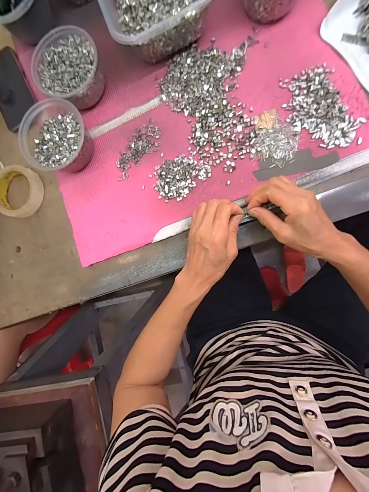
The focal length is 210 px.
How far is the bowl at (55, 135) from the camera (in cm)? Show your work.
Opposite edges: (56, 97), (56, 170)
Physical span ≈ 12.9 cm
Apparent span = 170 - 97 = 73 px
Distance from the camera = focal length × physical span / apparent span = 210 × 12.9 / 73 = 37.1 cm
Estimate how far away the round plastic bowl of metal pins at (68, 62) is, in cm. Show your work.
Opposite edges: (78, 26), (78, 109)
Physical span ≈ 14.5 cm
Apparent span = 109 - 26 = 83 px
Distance from the camera = focal length × physical span / apparent span = 210 × 14.5 / 83 = 36.7 cm
